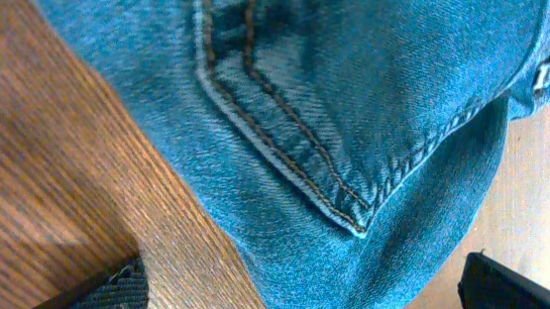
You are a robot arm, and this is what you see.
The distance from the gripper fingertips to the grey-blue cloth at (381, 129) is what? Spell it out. five centimetres
